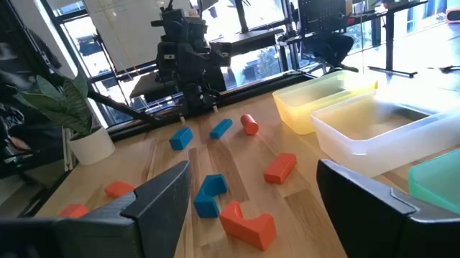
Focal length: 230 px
Q1. In which direction and by how much should the end effector translate sideways to align with the blue block at <214, 187> in centimetres? Return JSON. Positive means left.
A1. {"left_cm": 4.1}

Q2. Compared with the jaws, is the red-orange bar at <278, 170> on the left or the right? Return JSON.
A2. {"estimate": "right"}

Q3. From fingertips to the red cylinder at <249, 125>, what's the distance in centimetres? Return JSON.
A3. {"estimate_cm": 41.3}

Q4. For the hand to aim right at the red-orange bar at <278, 170>, up or down according to its camera? Return JSON.
A4. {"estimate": "down"}

